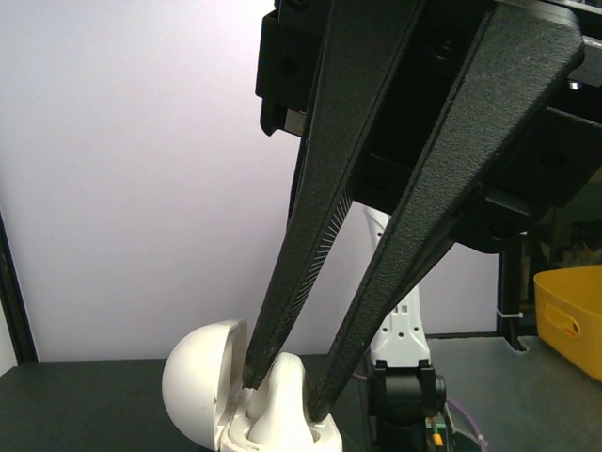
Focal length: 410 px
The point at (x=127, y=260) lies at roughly 32in from the camera.
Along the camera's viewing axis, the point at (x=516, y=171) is 5in out.
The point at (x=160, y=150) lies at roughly 30in from the camera.
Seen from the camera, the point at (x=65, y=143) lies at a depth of 30in.
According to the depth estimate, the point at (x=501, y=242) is 5in from the camera.
